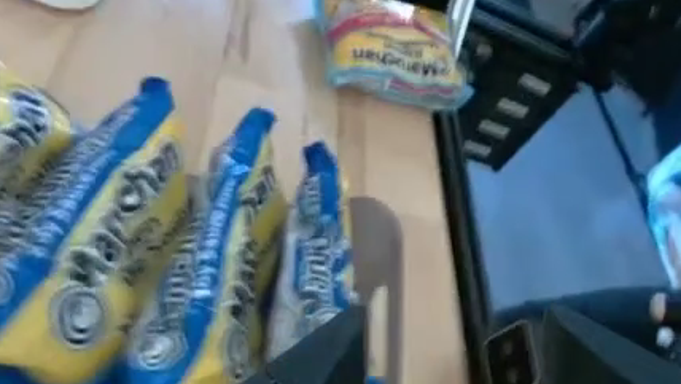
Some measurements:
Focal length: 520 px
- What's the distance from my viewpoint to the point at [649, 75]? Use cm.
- ~268.8 centimetres.
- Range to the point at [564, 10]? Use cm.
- ~307.7 centimetres.
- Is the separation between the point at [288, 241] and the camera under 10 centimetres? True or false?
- False.
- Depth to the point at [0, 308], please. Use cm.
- ~16.0 centimetres.
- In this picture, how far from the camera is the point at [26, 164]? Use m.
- ~0.203 metres.
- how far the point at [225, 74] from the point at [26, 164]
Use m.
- ~0.225 metres.
